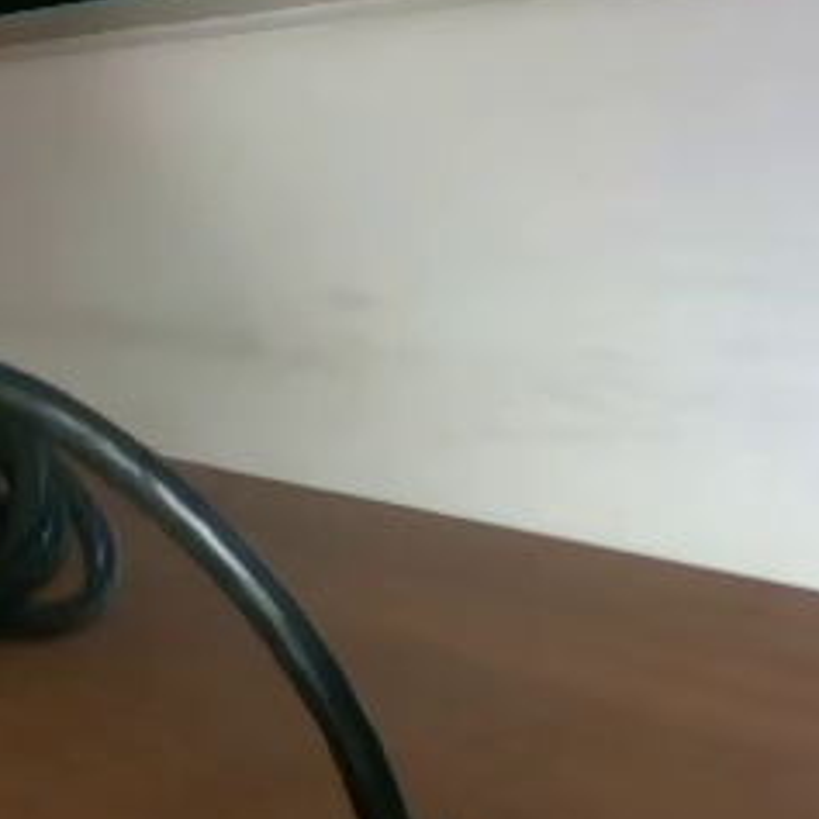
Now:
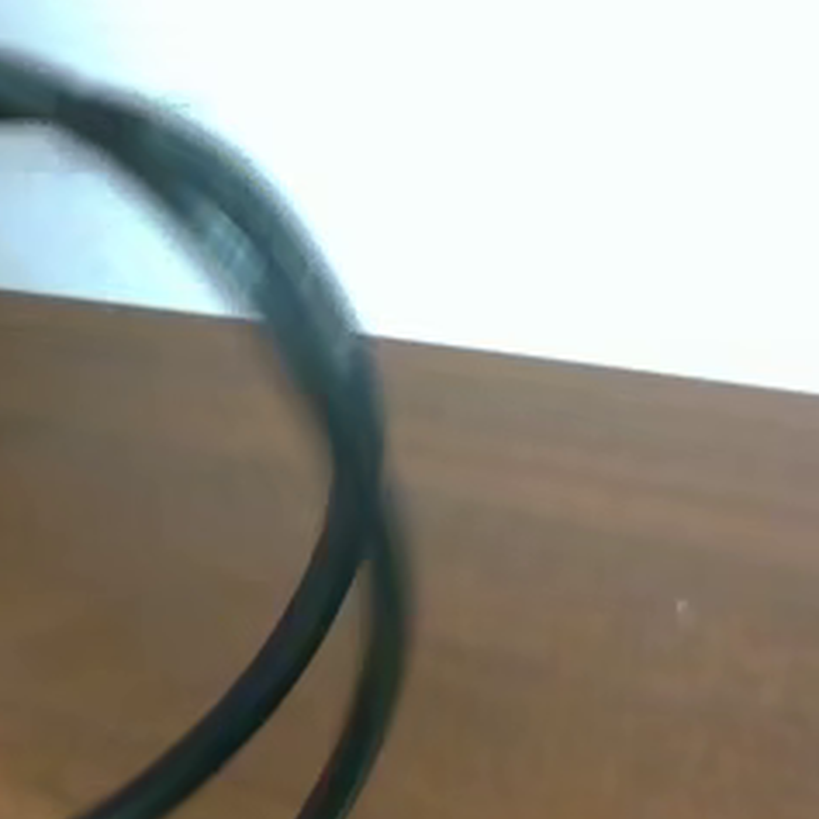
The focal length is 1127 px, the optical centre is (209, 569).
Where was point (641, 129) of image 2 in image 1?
[803, 359]
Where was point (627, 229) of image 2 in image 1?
[785, 451]
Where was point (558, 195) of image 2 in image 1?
[716, 413]
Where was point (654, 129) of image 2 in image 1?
[817, 360]
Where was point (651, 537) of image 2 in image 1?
[803, 758]
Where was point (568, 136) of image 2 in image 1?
[729, 360]
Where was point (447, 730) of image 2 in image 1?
out of view
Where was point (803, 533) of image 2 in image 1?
out of view
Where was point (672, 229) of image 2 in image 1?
out of view
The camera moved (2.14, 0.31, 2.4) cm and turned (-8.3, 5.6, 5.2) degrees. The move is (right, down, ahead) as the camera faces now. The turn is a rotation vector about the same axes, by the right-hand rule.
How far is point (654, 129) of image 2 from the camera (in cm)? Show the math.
Same point in image 1: (817, 360)
Lens distortion: small
Without the rotation = (817, 360) rotated by (8.3, -5.6, -5.2) degrees = (675, 149)
Disparity in x = 675 - 654 = 21 px
Pixels from centre = 675 - 209 = 466 px
Depth = (focal length * move right - pixels from centre * move ahead) / disparity = (1127 * 2.14 - 466 * 2.4) / 21 = (2411.78 - 1118.4) / 21 = 1293.38 / 21 = 61.6 cm
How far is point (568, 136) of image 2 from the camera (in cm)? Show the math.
Same point in image 1: (729, 360)
Lens distortion: small
Without the rotation = (729, 360) rotated by (8.3, -5.6, -5.2) degrees = (591, 155)
Disparity in x = 591 - 568 = 23 px
Pixels from centre = 591 - 209 = 382 px
Depth = (focal length * move right - pixels from centre * move ahead) / disparity = (1127 * 2.14 - 382 * 2.4) / 23 = (2411.78 - 916.8) / 23 = 1494.98 / 23 = 65.0 cm
